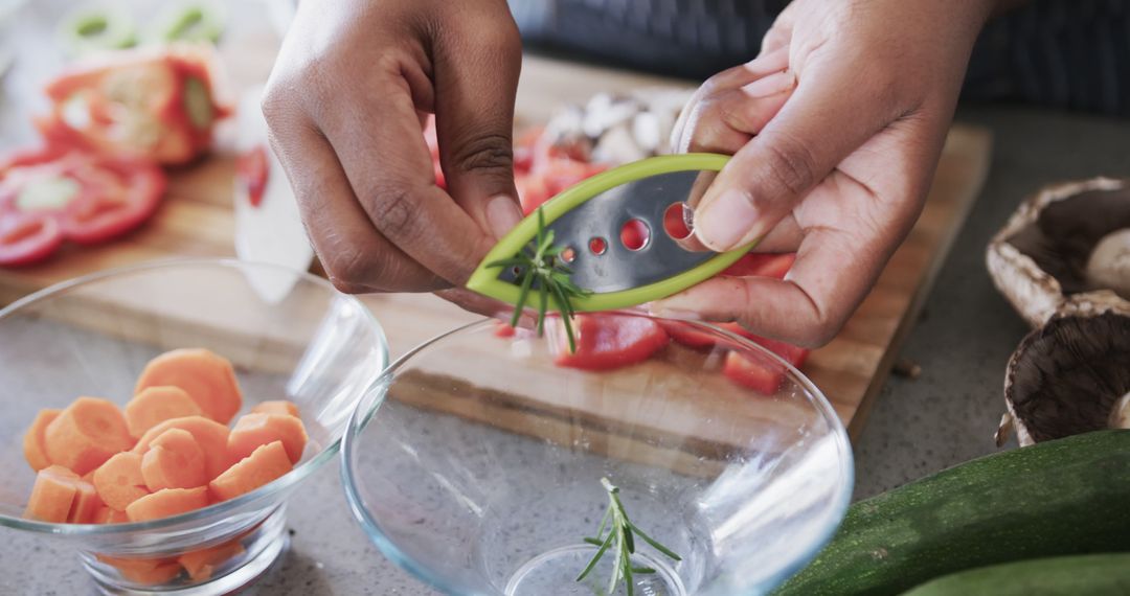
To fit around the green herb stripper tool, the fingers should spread 4.7 cm.
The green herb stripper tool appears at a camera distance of 59.5 cm.
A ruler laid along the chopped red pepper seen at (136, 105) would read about 10.1 cm.
